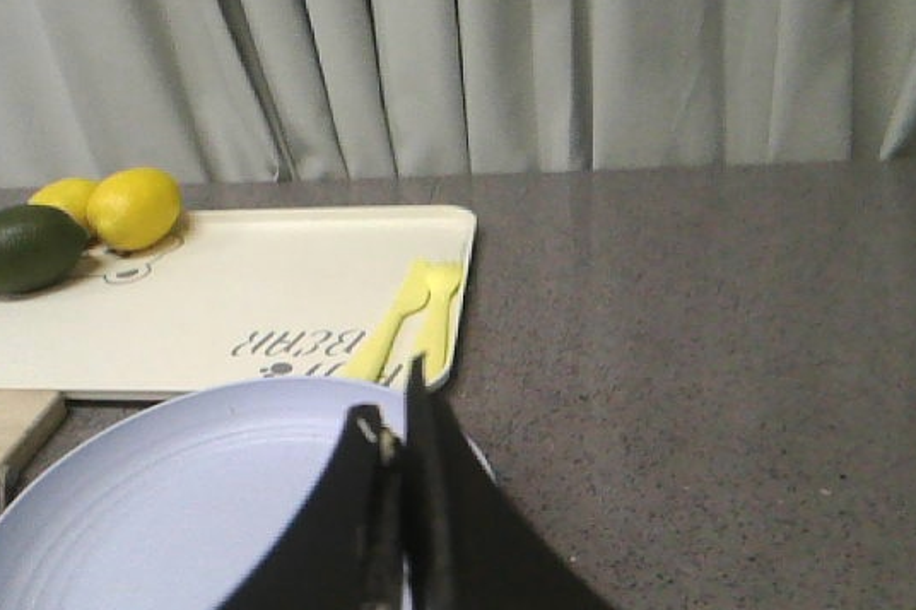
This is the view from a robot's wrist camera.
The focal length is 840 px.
Should the hand be moved left or right to match up with the plate at column 168, row 527? Use a full sentence. In this image, the plate at column 168, row 527 sits on the gripper's left.
The plate at column 168, row 527 is how far from the camera? Measure in cm. Use a full sentence. From the lens, the plate at column 168, row 527 is about 40.0 centimeters away.
In the wrist image, what vertical offset does the plate at column 168, row 527 have from the end effector's pointing axis? Measure in cm. Use a full sentence. Looking through the wrist camera, the vertical separation between the gripper's forward line and the plate at column 168, row 527 is 19.9 centimeters down.
